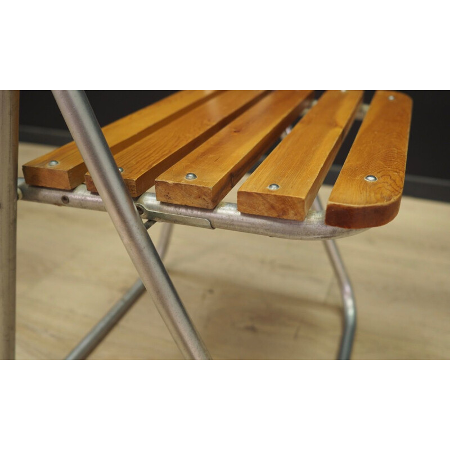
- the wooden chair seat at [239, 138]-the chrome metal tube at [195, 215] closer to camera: chrome metal tube
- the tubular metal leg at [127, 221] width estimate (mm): 24
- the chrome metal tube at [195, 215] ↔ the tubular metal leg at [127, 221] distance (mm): 62
